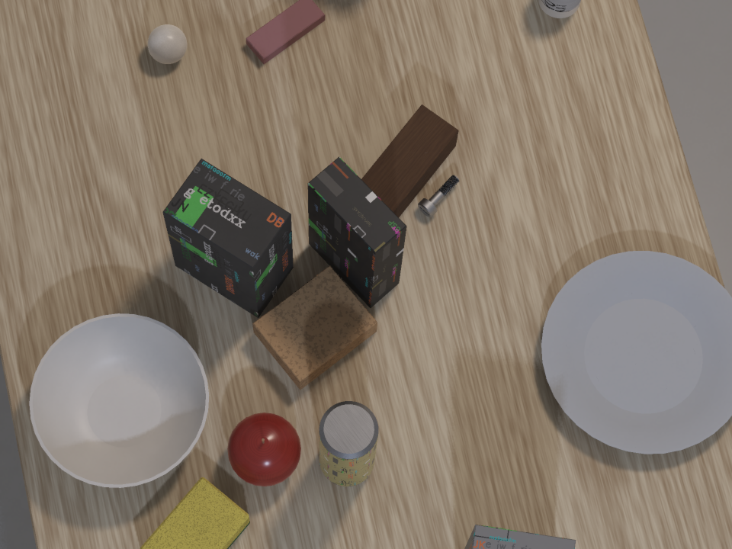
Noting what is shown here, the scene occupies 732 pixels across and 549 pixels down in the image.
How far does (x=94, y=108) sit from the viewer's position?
1.93m

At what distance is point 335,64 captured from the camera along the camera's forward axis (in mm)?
1954

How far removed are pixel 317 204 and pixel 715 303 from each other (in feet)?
1.35

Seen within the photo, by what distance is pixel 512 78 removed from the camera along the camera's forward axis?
1.95 meters

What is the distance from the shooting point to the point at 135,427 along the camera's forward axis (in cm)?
183.2

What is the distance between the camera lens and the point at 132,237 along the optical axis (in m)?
1.89

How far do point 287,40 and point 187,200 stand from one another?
0.28 m

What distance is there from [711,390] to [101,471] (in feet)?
1.93

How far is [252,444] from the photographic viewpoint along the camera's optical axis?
1.77m

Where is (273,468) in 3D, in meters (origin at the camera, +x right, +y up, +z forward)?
(-0.086, -0.179, 1.772)

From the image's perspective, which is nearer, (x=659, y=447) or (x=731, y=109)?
(x=659, y=447)

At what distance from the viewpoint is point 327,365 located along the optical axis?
6.048ft

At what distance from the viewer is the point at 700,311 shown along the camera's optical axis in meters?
1.87

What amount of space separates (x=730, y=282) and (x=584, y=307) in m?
0.90

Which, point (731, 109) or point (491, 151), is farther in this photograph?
point (731, 109)

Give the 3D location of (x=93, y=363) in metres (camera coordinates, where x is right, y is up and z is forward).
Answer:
(-0.262, -0.085, 1.842)
